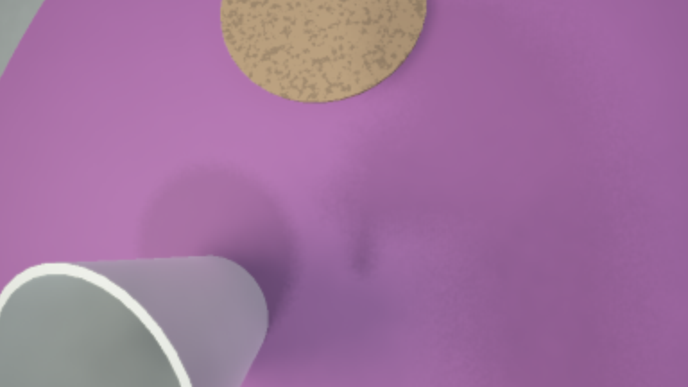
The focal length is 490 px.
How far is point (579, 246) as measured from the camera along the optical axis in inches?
8.32

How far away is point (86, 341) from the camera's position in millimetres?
175

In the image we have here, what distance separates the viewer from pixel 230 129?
9.13 inches

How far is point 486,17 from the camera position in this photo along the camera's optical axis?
0.709 ft

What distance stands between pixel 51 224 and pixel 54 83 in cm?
7.9

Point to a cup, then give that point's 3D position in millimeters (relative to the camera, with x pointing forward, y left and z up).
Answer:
(117, 377), at (185, 98, -76)

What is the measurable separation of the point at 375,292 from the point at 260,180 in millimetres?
75

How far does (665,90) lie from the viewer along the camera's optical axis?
0.671 ft

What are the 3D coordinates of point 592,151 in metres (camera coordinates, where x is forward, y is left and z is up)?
(0.210, -0.116, 0.021)

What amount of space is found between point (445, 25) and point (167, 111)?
0.142 meters

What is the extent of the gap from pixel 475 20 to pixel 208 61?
13.1 centimetres

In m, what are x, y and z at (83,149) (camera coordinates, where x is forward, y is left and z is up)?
(0.243, 0.143, 0.024)

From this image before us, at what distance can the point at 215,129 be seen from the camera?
9.16 inches

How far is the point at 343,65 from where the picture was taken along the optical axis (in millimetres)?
221

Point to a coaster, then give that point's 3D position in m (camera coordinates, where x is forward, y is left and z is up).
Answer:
(323, 8), at (0.222, 0.011, 0.087)

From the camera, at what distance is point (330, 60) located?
0.221 metres
